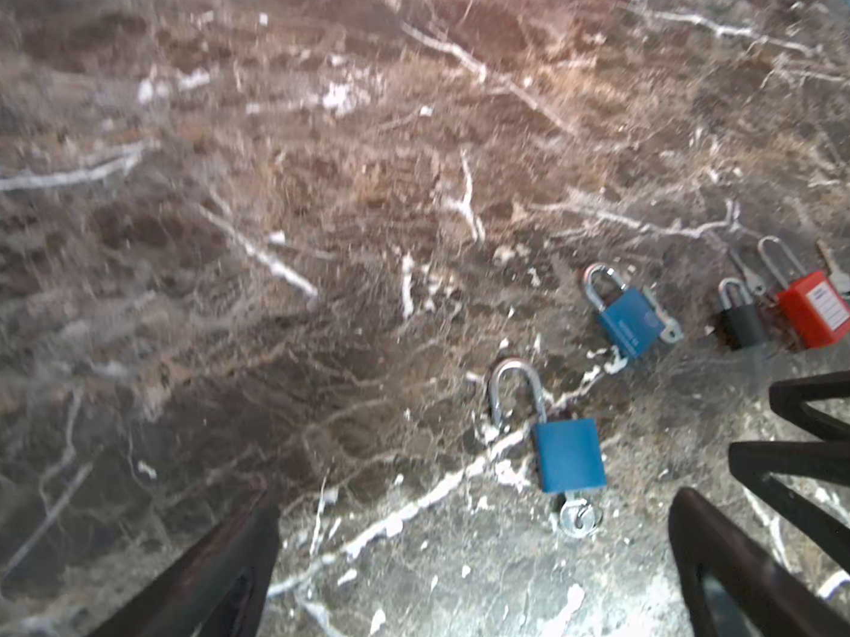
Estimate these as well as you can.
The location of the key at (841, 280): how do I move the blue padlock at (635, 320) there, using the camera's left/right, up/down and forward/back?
right by 0.213m, then up by 0.024m, then forward by 0.083m

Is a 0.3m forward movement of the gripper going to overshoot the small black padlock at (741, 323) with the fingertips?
yep

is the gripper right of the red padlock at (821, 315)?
nope

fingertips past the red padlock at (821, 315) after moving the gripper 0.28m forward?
yep

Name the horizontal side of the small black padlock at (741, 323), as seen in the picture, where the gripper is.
left

